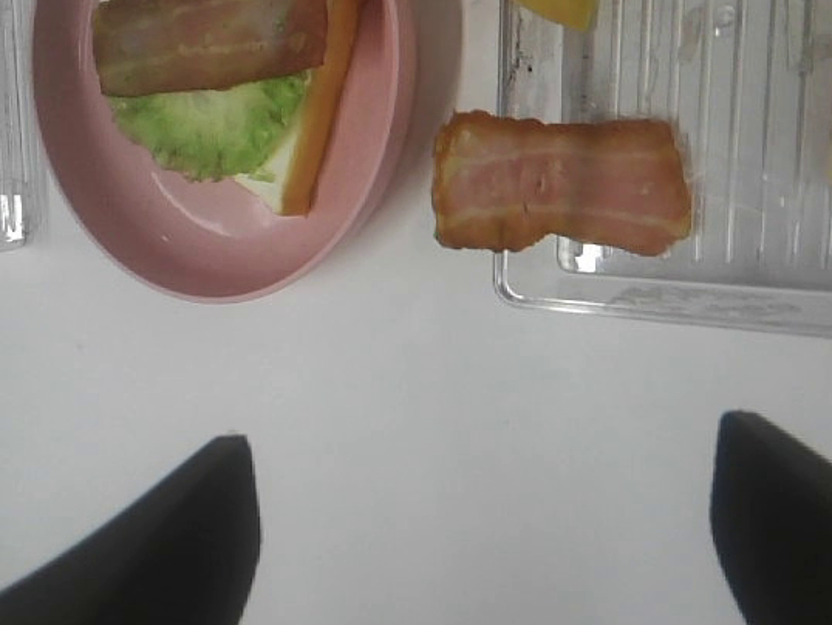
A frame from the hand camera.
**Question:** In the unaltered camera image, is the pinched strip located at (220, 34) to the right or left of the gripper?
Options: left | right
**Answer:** left

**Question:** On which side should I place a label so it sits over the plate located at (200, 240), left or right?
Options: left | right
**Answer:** left

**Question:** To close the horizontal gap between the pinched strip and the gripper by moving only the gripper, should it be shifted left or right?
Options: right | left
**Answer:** left

